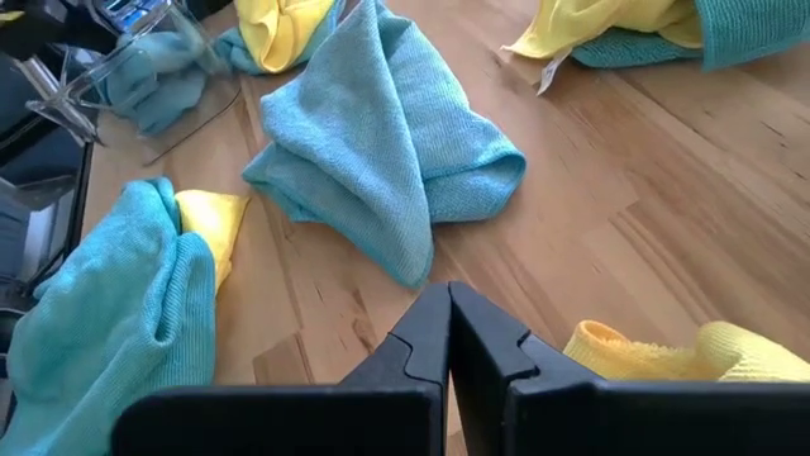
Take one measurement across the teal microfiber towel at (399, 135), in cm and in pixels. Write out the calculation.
True span ≈ 13.5 cm
Edges: (312, 221), (456, 80)
Span in the image = √((456 − 312)² + (221 − 80)²) = 202 px
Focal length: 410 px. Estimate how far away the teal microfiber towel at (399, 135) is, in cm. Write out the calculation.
Distance from the camera = focal length × true span / span in the image = 410 × 13.5 / 202 = 27.4 cm
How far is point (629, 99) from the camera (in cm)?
26.0
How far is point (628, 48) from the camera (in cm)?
26.0
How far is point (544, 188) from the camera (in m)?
0.253
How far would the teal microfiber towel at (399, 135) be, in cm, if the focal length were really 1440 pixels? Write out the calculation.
Distance from the camera = focal length × true span / span in the image = 1440 × 13.5 / 202 = 96.2 cm
